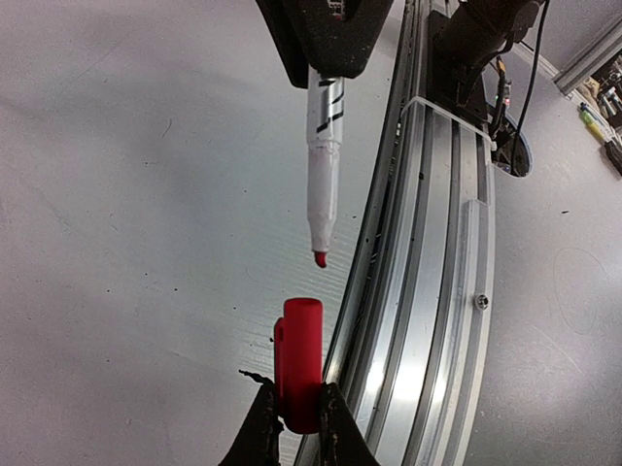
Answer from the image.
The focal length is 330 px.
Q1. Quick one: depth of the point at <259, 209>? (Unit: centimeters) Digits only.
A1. 20.5

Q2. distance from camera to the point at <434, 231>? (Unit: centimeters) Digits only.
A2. 22.3

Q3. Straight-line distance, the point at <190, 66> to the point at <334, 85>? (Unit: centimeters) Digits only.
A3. 20.3

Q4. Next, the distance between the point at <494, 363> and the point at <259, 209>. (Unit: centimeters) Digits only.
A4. 19.6

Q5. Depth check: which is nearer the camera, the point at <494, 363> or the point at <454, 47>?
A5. point at <494, 363>

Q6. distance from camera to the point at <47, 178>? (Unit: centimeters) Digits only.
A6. 17.2

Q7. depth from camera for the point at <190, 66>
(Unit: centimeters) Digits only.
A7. 23.5

